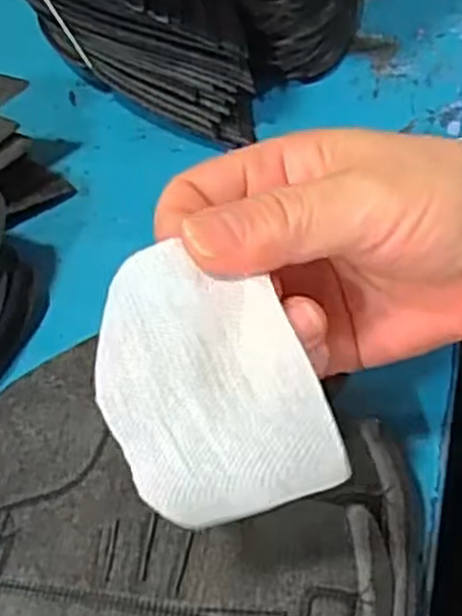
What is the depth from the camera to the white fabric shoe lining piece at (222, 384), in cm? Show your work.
Opposite edges: (140, 250), (260, 514)
Real size parallel to the image plane ≈ 7.8 cm
Apparent size = √((260 - 140)² + (514 - 250)²) = 290 px
Focal length ≈ 800 px
Distance from the camera = focal length × real size / apparent size = 800 × 7.8 / 290 = 21.5 cm
